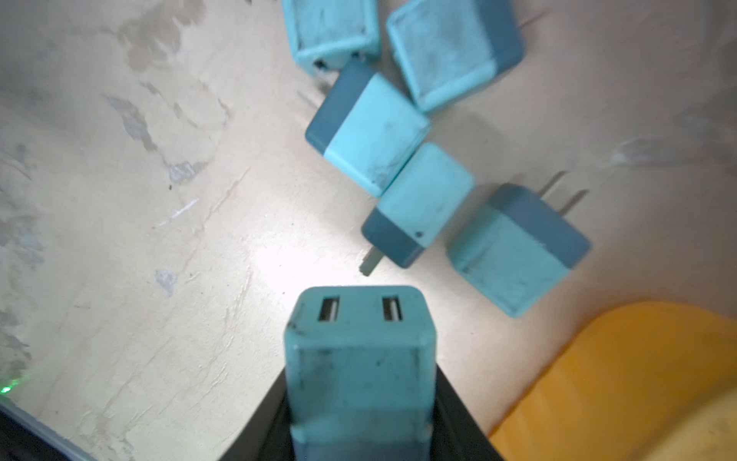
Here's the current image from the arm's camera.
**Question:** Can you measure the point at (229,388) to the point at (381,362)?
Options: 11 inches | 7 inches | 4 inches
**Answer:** 7 inches

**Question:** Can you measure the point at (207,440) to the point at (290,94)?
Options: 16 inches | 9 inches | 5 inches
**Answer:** 9 inches

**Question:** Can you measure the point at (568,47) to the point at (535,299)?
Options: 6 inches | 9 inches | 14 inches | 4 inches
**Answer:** 4 inches

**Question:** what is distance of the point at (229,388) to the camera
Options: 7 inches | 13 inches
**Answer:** 7 inches

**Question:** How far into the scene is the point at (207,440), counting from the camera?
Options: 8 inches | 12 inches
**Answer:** 8 inches

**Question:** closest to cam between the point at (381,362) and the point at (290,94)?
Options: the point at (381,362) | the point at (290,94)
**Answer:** the point at (381,362)

